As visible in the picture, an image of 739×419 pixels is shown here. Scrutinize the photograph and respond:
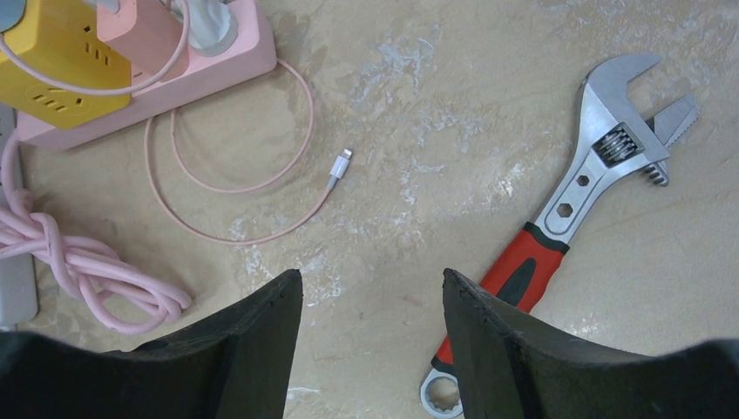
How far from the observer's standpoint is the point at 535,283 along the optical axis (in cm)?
22.5

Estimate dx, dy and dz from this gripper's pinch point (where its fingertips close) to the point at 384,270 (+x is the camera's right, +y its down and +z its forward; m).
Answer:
(0.007, 0.011, 0.108)

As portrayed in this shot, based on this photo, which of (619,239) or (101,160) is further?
(101,160)

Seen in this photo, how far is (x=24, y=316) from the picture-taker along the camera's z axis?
0.965 feet

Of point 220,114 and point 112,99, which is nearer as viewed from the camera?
point 112,99

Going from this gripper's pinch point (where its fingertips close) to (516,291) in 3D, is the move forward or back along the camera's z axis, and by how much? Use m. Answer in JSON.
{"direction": "forward", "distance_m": 0.078}

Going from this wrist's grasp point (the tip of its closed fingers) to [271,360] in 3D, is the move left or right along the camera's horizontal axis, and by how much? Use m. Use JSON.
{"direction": "left", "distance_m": 0.027}

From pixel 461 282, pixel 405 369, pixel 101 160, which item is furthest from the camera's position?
pixel 101 160

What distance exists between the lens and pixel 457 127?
25.2cm

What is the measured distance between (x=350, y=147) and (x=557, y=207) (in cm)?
13.9

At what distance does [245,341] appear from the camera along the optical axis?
0.082 meters

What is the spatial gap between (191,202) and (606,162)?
28.4cm

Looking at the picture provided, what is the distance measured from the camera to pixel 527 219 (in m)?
0.242

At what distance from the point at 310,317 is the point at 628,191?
0.222m

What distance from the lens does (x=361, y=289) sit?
0.849 feet

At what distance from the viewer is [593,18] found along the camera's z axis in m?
0.239

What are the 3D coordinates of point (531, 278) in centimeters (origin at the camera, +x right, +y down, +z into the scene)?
(9.2, 3.8, 22.5)

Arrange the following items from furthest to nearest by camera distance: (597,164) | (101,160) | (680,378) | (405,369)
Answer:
(101,160) > (405,369) > (597,164) > (680,378)

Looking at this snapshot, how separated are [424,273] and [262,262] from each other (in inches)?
4.56

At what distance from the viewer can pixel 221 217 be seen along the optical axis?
0.917ft

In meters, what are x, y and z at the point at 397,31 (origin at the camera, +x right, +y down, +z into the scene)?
(0.015, -0.127, 0.262)

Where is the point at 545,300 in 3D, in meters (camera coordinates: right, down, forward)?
(0.107, 0.054, 0.237)

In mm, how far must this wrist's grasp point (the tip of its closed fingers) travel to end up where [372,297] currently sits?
113

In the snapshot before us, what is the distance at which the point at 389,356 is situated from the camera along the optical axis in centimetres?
25.4

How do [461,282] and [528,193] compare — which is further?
[528,193]

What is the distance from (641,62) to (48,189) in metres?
0.443

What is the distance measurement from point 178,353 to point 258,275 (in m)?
0.216
